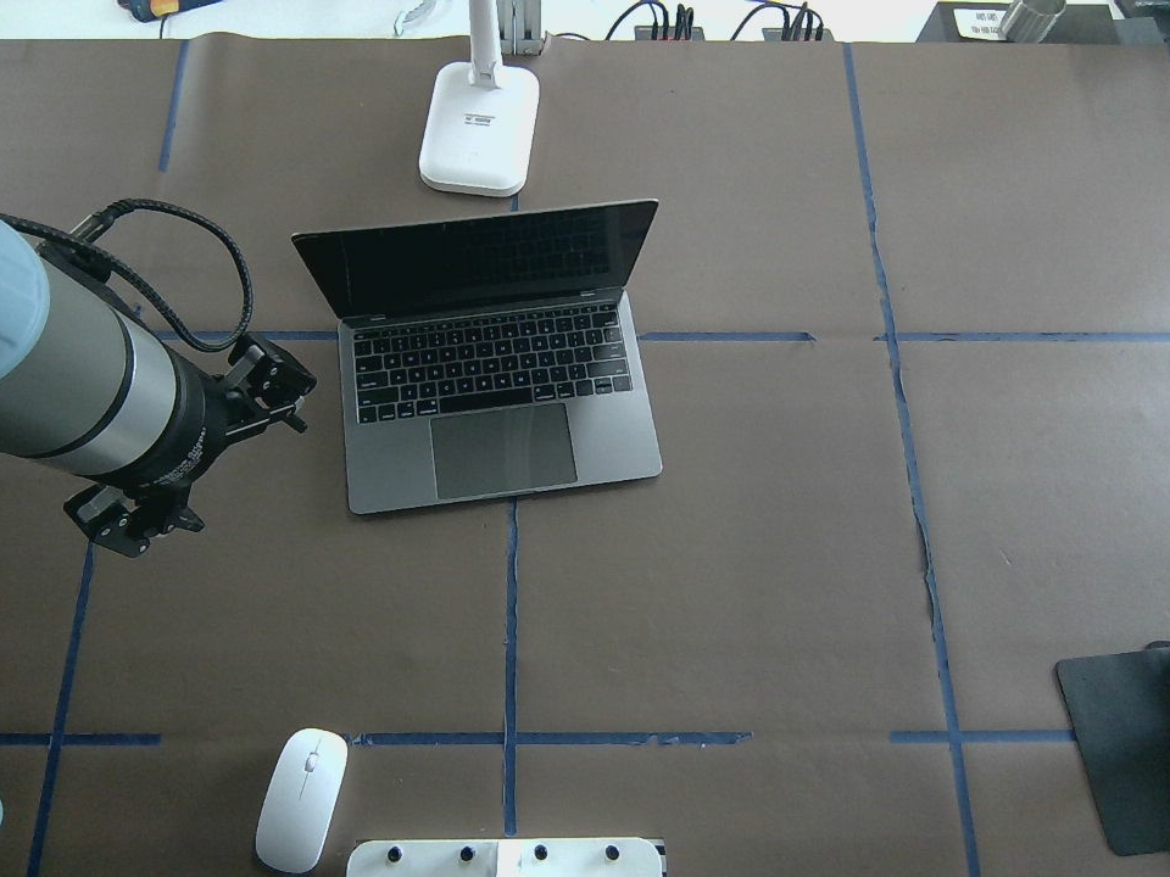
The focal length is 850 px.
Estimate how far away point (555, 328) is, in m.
0.892
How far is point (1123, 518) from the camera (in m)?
0.828
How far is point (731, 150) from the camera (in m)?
0.983
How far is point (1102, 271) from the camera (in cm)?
93.4
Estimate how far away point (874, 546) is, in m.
0.822
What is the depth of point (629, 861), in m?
0.710
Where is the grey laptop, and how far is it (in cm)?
(416, 307), 89.5 cm
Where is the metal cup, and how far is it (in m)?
(1030, 21), 1.075 m
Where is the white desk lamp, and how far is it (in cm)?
(478, 134), 96.6 cm
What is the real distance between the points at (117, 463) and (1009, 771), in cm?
76.8
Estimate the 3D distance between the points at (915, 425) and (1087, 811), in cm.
37.1
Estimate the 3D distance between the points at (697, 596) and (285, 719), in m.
0.391
